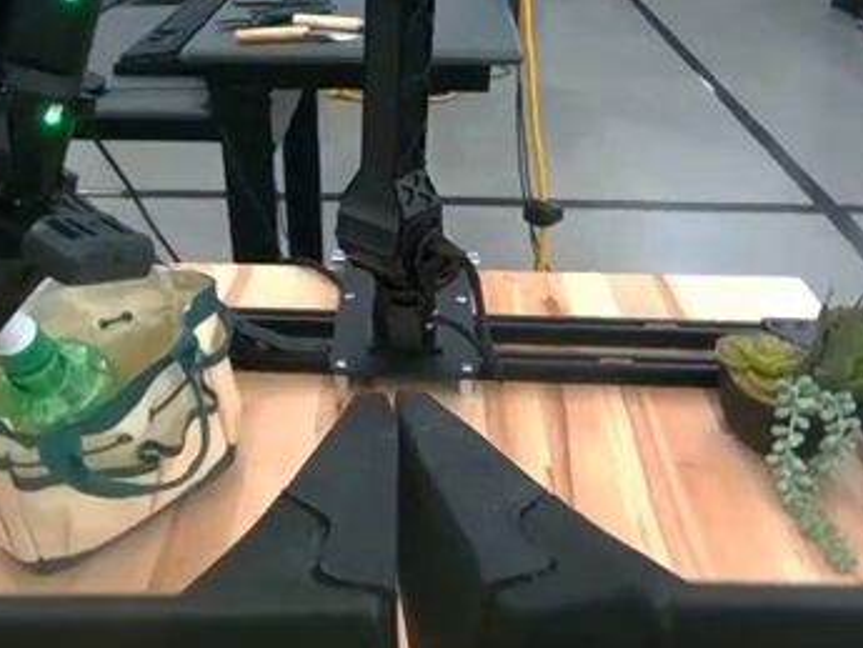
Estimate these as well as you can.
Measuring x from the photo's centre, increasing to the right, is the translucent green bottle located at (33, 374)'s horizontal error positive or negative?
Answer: negative
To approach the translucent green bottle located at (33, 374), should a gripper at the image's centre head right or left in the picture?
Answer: left
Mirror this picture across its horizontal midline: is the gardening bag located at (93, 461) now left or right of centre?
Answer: left
